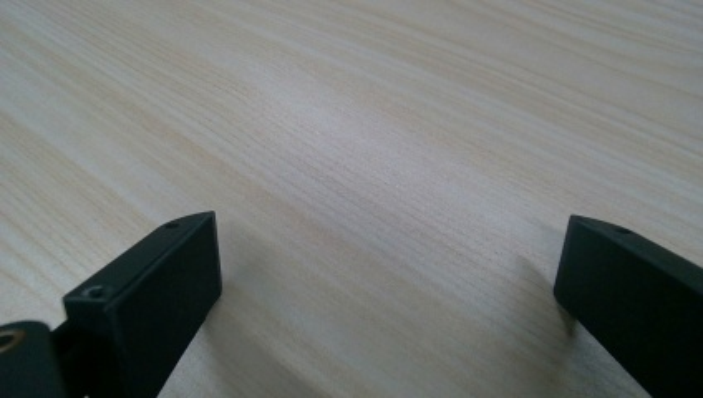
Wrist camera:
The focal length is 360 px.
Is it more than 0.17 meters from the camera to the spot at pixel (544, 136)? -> Nope
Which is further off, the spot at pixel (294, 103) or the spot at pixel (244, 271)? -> The spot at pixel (294, 103)
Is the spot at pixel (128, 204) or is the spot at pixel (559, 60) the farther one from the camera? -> The spot at pixel (559, 60)
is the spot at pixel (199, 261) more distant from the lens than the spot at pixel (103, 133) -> Nope
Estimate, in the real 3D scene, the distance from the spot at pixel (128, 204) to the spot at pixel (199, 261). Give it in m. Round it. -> About 0.05 meters
